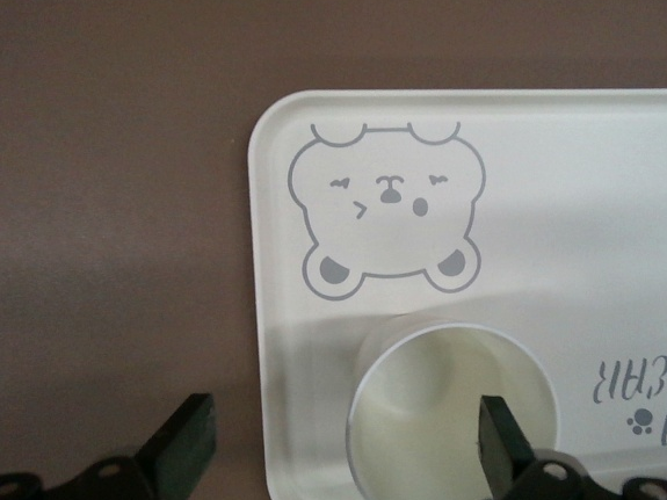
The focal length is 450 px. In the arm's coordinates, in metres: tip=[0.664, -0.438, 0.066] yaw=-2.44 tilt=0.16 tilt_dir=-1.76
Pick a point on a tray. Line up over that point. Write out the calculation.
Tray: at (651, 232)
Spot straight below the gripper: (338, 372)
Error right in the picture ≈ 0.179 m
Error up in the picture ≈ 0.070 m
Picture right, in the arm's axes = (cos(yaw), sin(yaw)) = (cos(-2.44), sin(-2.44)) = (-0.764, -0.645)
Picture up, in the arm's axes = (-sin(yaw), cos(yaw)) = (0.645, -0.764)
Move = error right × picture right + error up × picture up = 0.179 × (-0.764, -0.645) + 0.070 × (0.645, -0.764) = (-0.092, -0.169) m
Target = tip + move = (0.664, -0.438) + (-0.092, -0.169) = (0.572, -0.607) m
Distance to move = √((-0.092)² + (-0.169)²) = 0.192 m
Lined up before the move (within 0.02 m)? 0.192 ≥ 0.02, so no
